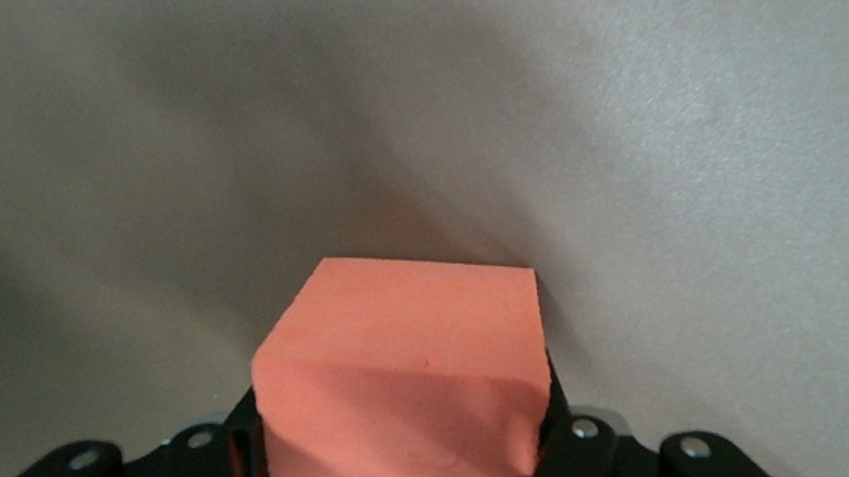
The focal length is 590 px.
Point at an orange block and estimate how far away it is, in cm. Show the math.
Location: (401, 374)
Endpoints: (255, 388), (548, 388)
Size in pixels = 548 − 255 = 293 px
Actual size ≈ 5.9 cm
Depth = focal length × actual size ÷ size in pixels = 590 × 5.9 ÷ 293 = 11.9 cm
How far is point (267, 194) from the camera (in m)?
0.17
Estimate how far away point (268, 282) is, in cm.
17.8
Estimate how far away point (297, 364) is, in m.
0.12
